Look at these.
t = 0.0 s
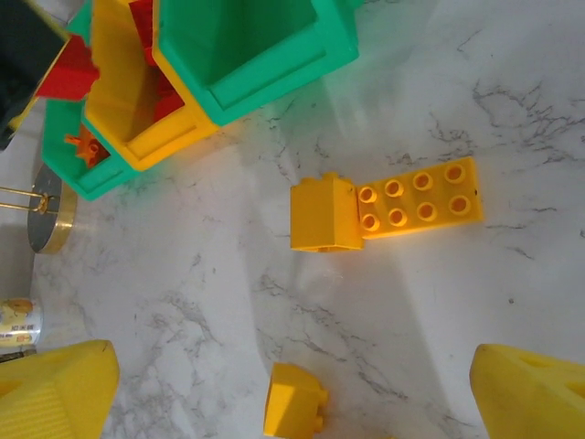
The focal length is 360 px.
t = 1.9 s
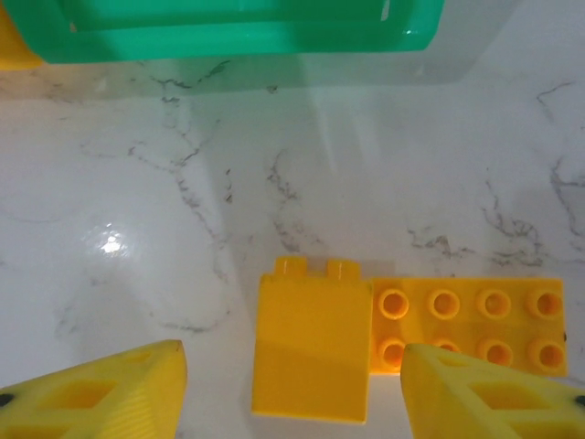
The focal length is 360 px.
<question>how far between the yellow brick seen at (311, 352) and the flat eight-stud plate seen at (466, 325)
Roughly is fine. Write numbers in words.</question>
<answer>five centimetres</answer>
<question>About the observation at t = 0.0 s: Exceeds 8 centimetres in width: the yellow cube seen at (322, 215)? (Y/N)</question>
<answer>N</answer>
